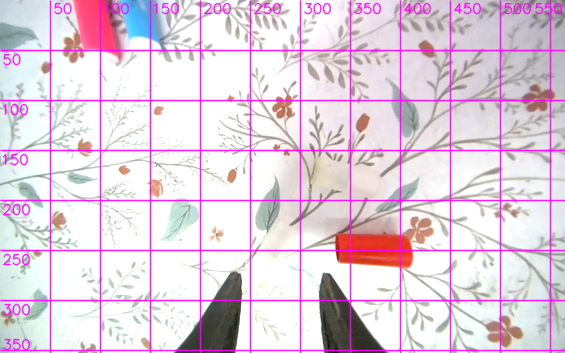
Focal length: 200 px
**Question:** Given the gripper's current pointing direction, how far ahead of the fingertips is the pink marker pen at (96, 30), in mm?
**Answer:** 76

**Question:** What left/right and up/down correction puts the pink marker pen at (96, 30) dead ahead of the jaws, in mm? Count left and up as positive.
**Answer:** [+105, +105]

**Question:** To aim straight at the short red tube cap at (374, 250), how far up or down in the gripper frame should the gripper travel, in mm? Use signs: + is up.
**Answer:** +4

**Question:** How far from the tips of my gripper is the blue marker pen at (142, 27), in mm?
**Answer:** 149

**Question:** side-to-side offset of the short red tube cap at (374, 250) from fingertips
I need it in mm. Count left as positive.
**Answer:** -52

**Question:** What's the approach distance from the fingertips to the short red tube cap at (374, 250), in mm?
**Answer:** 15

